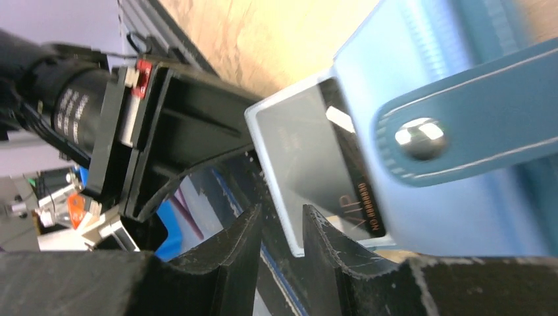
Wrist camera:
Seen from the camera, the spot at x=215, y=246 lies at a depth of 8.5 cm.
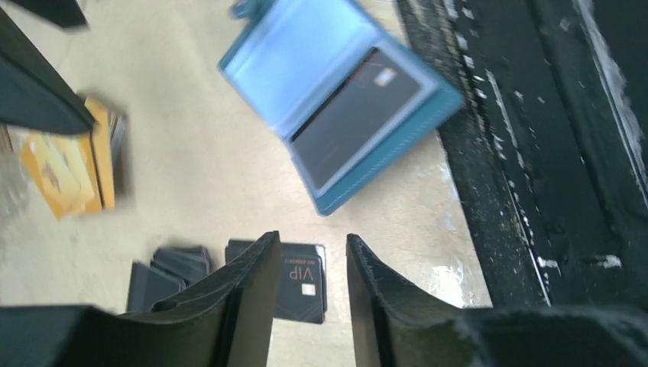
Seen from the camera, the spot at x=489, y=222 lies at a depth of 20.9 cm.
